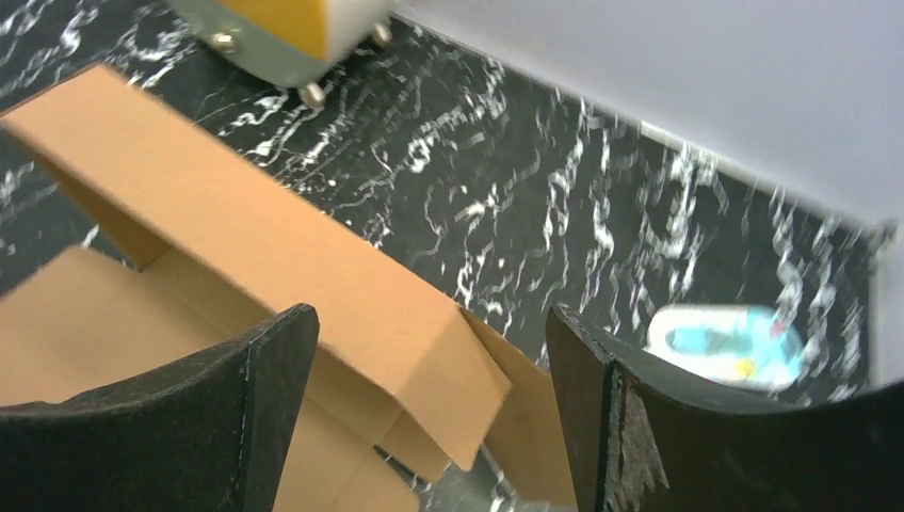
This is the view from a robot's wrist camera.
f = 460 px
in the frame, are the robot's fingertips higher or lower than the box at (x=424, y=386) higher
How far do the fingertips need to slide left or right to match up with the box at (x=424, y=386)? left: 5 millimetres
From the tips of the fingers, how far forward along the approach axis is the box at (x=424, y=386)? 11 millimetres
